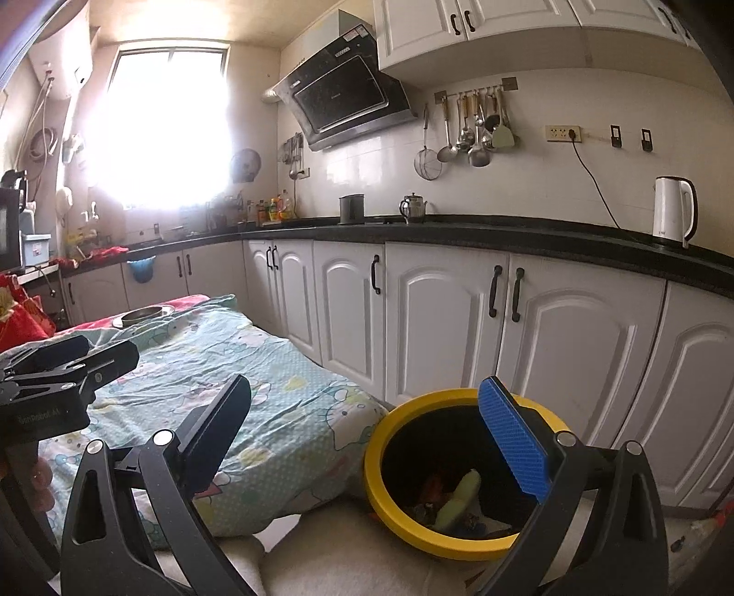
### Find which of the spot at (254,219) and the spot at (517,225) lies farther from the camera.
My answer is the spot at (254,219).

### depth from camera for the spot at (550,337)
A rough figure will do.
Somewhere near 0.54 m.

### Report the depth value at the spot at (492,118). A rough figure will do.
It's roughly 0.91 m from the lens.

